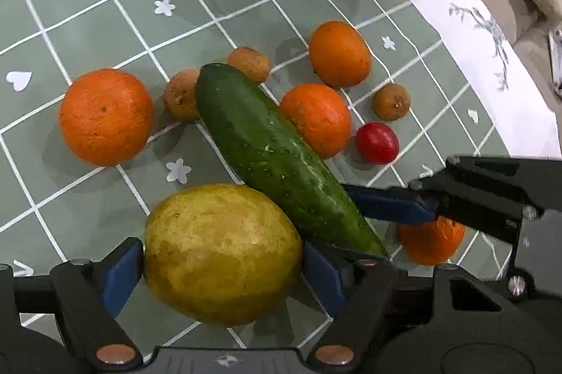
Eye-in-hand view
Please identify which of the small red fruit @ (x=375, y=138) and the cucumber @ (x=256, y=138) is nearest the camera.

the cucumber

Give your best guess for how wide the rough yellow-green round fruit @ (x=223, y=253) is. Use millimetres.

about 60 mm

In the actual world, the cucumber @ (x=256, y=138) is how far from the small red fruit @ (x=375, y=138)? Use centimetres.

about 9.4 cm

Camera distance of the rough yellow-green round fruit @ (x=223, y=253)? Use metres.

about 0.127 m

